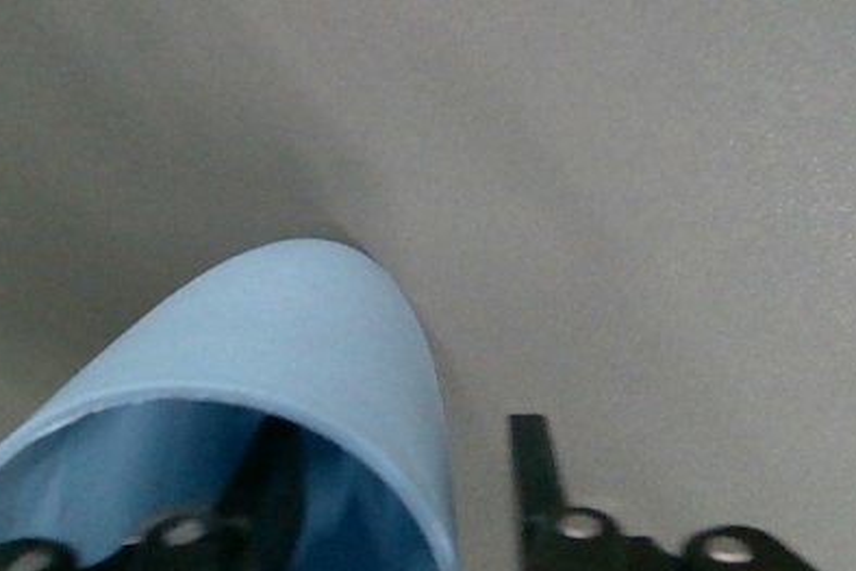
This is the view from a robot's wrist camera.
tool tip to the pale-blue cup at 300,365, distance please 1.8 inches
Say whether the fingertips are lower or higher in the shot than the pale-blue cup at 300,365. lower
